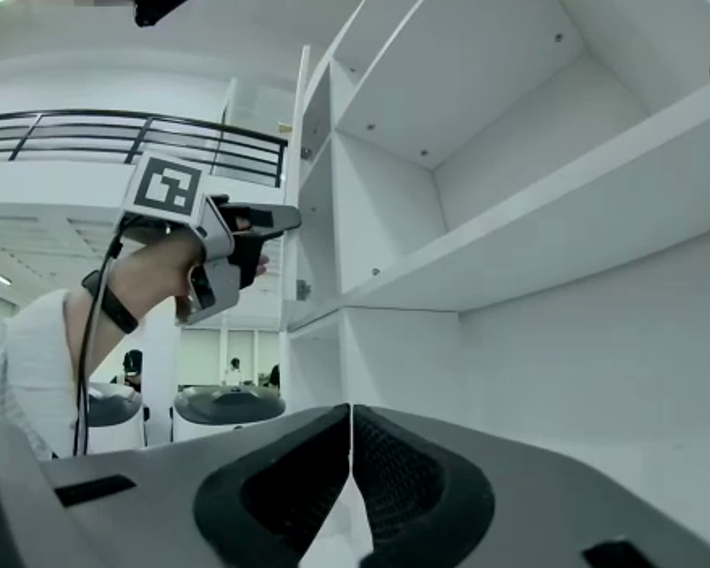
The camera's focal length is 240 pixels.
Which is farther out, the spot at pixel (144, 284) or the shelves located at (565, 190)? spot at pixel (144, 284)
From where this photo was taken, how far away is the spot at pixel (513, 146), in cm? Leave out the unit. 33.4
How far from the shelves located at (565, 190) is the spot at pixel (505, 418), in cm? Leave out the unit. 34.8
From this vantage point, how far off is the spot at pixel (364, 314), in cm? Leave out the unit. 30.8
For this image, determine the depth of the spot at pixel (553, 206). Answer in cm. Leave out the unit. 10.8
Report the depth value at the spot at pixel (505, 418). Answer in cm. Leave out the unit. 30.6
